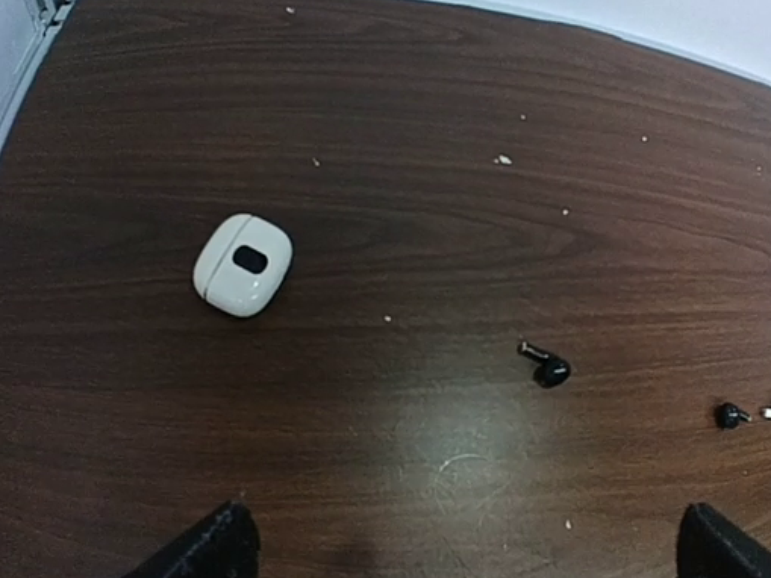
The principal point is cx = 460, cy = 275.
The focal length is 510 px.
Operator: Can you work out the 3D position of the black earbud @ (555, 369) relative to the camera? Please use x right, y down, z forward and give the numbers in cm.
Robot: (5.3, 5.3, 28.0)
